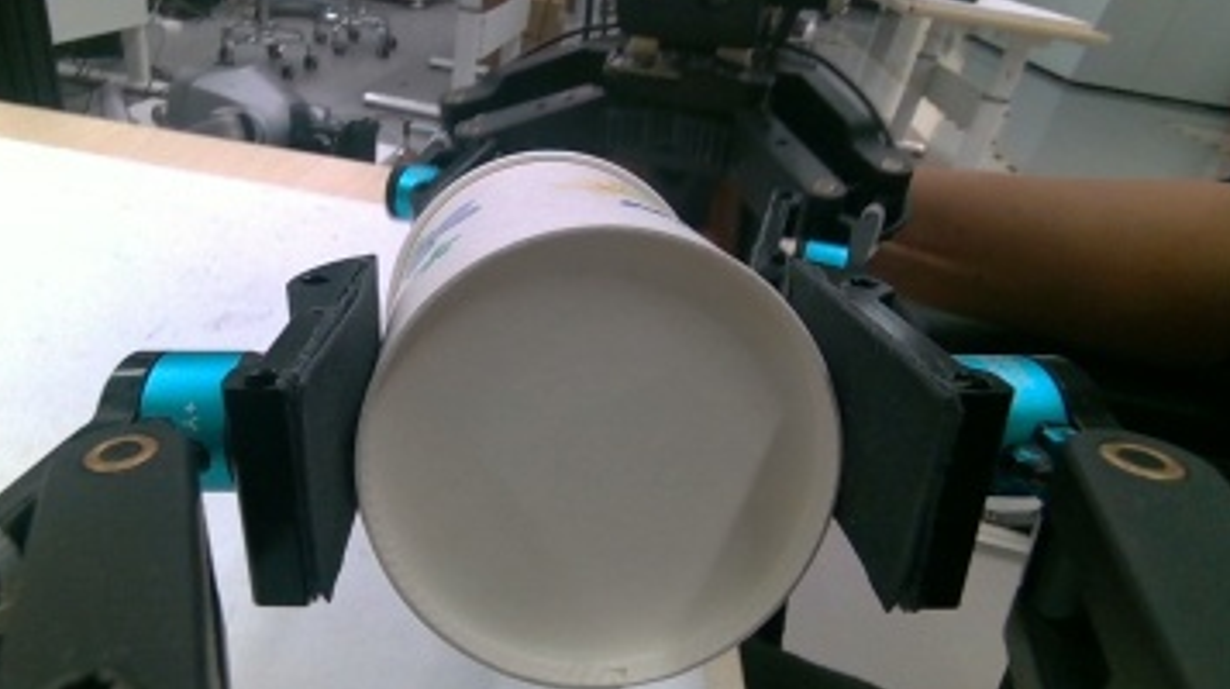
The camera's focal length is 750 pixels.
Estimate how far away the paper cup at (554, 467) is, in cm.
8.6
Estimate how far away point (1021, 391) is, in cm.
8.1
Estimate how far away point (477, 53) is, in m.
2.598
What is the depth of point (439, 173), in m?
0.198
